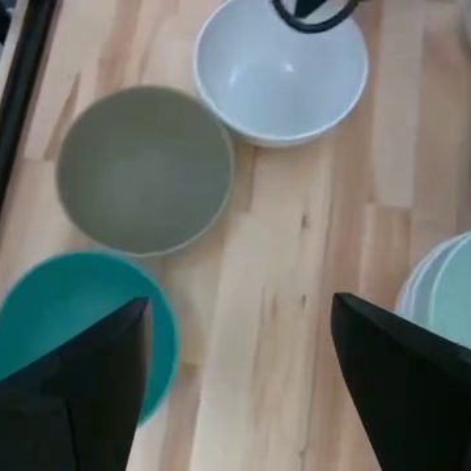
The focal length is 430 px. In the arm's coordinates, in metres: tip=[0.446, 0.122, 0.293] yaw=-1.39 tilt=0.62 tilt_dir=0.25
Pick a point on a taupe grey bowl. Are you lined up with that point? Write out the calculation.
Taupe grey bowl: at (145, 165)
Where the gripper would land if it went straight down: (228, 345)
Gap right in the image ≈ -0.074 m
Gap up in the image ≈ 0.164 m
Image right, in the arm's axes = (cos(yaw), sin(yaw)) = (cos(-1.39), sin(-1.39)) = (0.180, -0.984)
Image up, in the arm's axes = (-sin(yaw), cos(yaw)) = (0.984, 0.180)
Move = gap right × image right + gap up × image up = -0.074 × (0.180, -0.984) + 0.164 × (0.984, 0.180) = (0.148, 0.102) m
Goal = tip + move = (0.446, 0.122) + (0.148, 0.102) = (0.594, 0.224) m
Length of the move = √(0.148² + 0.102²) = 0.180 m
Lined up (within 0.02 m)? 0.180 ≥ 0.02, so no
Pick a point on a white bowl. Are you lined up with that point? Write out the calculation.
White bowl: at (281, 77)
Where the gripper would land if it went straight down: (228, 345)
Gap right in the image ≈ 0.061 m
Gap up in the image ≈ 0.267 m
Image right, in the arm's axes = (cos(yaw), sin(yaw)) = (cos(-1.39), sin(-1.39)) = (0.180, -0.984)
Image up, in the arm's axes = (-sin(yaw), cos(yaw)) = (0.984, 0.180)
Move = gap right × image right + gap up × image up = 0.061 × (0.180, -0.984) + 0.267 × (0.984, 0.180) = (0.274, -0.012) m
Goal = tip + move = (0.446, 0.122) + (0.274, -0.012) = (0.720, 0.110) m
Length of the move = √(0.274² + (-0.012)²) = 0.274 m
Lined up (within 0.02 m)? 0.274 ≥ 0.02, so no
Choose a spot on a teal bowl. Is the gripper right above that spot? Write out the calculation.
Teal bowl: at (81, 283)
Where the gripper would land if it went straight down: (228, 345)
Gap right in the image ≈ -0.127 m
Gap up in the image ≈ 0.053 m
Image right, in the arm's axes = (cos(yaw), sin(yaw)) = (cos(-1.39), sin(-1.39)) = (0.180, -0.984)
Image up, in the arm's axes = (-sin(yaw), cos(yaw)) = (0.984, 0.180)
Move = gap right × image right + gap up × image up = -0.127 × (0.180, -0.984) + 0.053 × (0.984, 0.180) = (0.029, 0.135) m
Goal = tip + move = (0.446, 0.122) + (0.029, 0.135) = (0.475, 0.257) m
Length of the move = √(0.029² + 0.135²) = 0.138 m
Lined up (within 0.02 m)? 0.138 ≥ 0.02, so no
